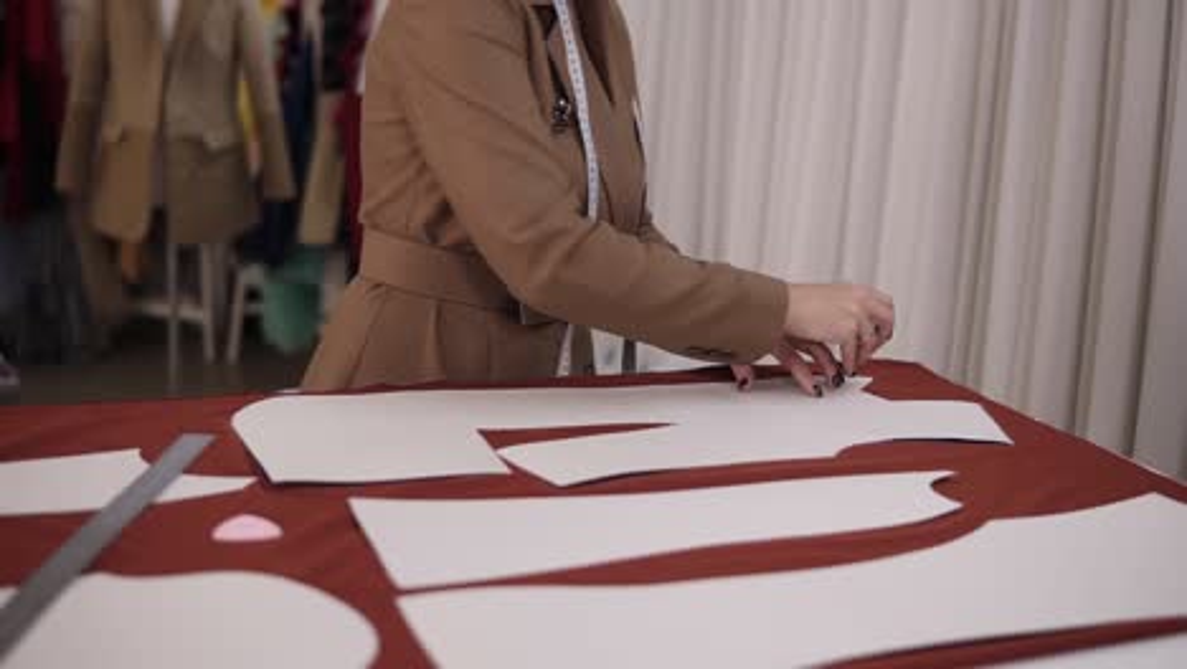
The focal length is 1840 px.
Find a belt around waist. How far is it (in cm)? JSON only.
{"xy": [434, 272], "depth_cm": 306.0}
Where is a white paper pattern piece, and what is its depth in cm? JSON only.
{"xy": [599, 457], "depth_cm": 251.4}
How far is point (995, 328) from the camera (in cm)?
409.2
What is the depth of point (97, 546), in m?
2.154
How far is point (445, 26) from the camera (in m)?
2.807
